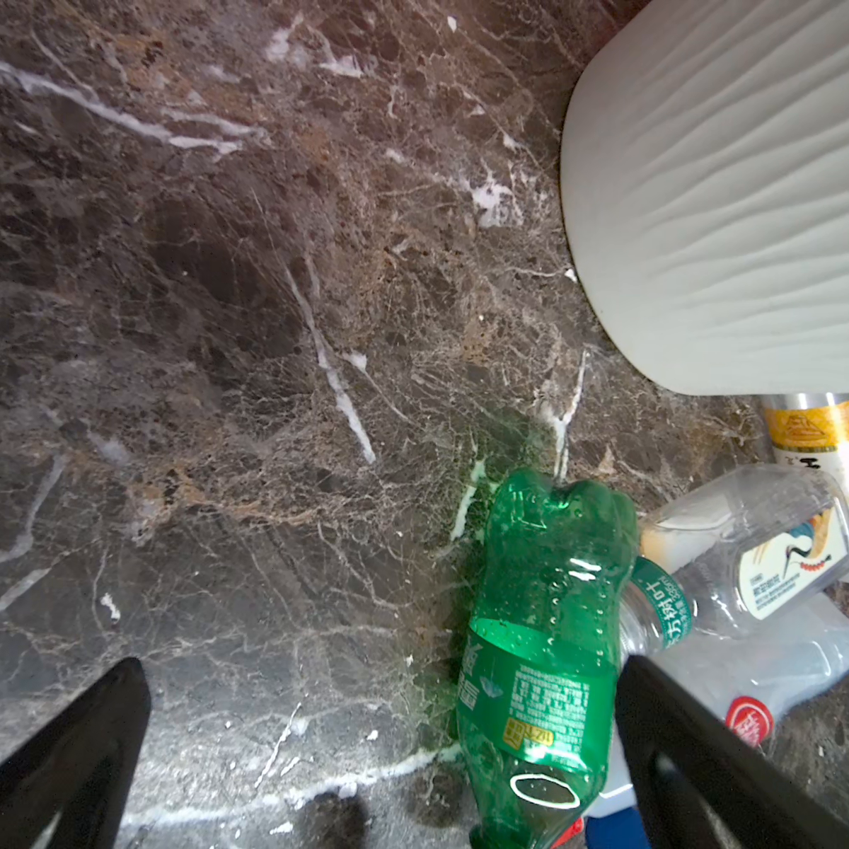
Question: In an unmirrored copy of the camera image, which side of the green bottle near (563, 538) would the yellow label near (823, 429) appear on: right or left?
Answer: Right

Question: To grab the yellow label near (823, 429), should the gripper head right or left in the camera's view?
Answer: Right

